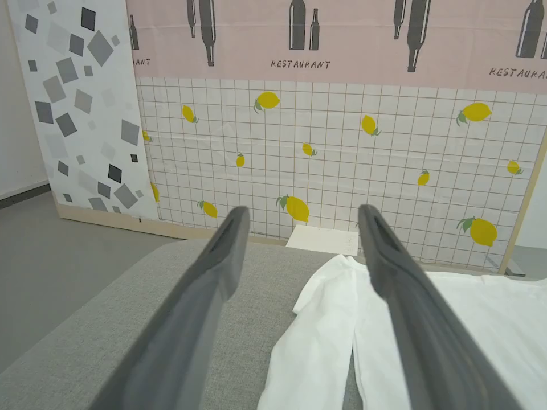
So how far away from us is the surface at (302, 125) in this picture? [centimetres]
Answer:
87.0cm
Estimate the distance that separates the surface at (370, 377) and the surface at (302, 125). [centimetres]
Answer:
74.4cm
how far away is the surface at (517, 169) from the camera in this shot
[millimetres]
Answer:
734mm
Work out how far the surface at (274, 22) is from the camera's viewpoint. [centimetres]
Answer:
77.8cm
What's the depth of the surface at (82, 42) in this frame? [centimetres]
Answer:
96.9cm
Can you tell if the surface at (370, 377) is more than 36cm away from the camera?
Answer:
no
